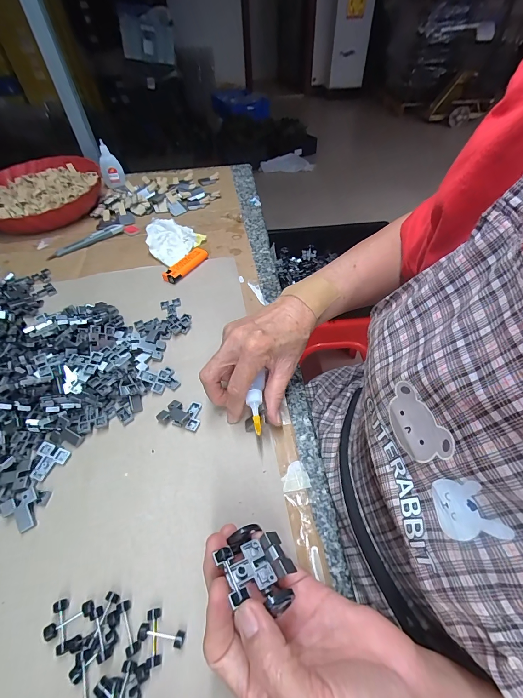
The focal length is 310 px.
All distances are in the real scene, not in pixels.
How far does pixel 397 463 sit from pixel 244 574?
0.409 feet

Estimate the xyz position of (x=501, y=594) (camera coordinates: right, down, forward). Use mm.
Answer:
(114, 117, 149)

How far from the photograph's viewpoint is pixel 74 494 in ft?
0.905

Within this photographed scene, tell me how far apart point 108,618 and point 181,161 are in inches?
98.70

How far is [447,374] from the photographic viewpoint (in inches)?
7.02

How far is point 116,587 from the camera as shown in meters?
0.230

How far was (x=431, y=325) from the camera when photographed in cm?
21.0

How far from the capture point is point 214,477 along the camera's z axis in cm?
28.4

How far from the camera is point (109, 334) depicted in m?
0.389

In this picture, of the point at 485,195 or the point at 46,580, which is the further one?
the point at 46,580

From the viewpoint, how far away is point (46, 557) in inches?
9.67

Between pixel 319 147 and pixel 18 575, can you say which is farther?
pixel 319 147

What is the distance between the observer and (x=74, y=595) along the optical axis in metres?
0.227

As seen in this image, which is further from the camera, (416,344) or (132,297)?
(132,297)

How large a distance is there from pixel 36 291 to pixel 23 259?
4.06 inches

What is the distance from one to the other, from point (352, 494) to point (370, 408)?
4.16 inches

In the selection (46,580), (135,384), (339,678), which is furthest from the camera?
(135,384)

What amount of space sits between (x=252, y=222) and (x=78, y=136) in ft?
1.591

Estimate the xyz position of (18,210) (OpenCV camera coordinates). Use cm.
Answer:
(-44.6, -25.4, 57.4)

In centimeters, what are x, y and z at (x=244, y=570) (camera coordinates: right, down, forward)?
(-1.0, 13.5, 19.1)

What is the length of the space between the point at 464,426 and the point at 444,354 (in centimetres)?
4.2

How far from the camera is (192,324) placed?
0.406 meters

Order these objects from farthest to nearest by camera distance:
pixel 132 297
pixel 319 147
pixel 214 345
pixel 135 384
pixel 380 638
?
pixel 319 147
pixel 132 297
pixel 214 345
pixel 135 384
pixel 380 638
